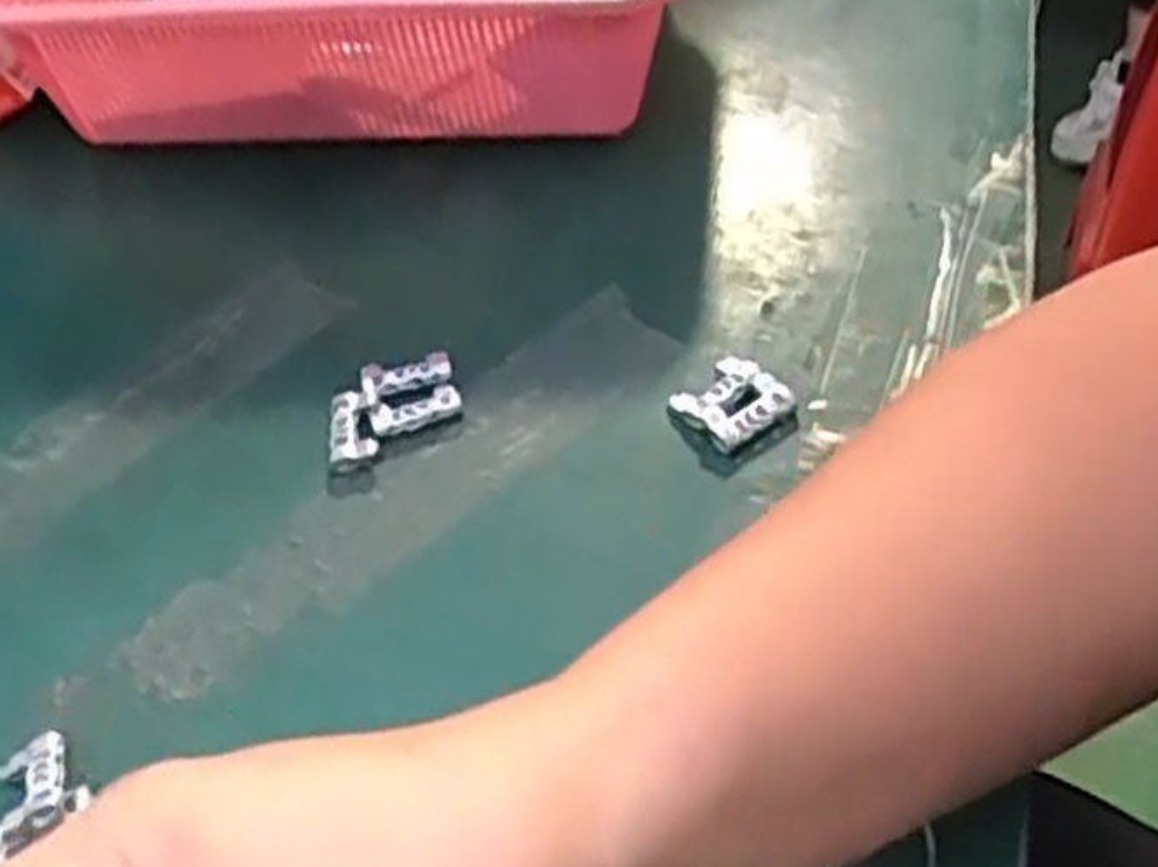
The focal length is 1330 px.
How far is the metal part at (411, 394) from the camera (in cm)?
44.1
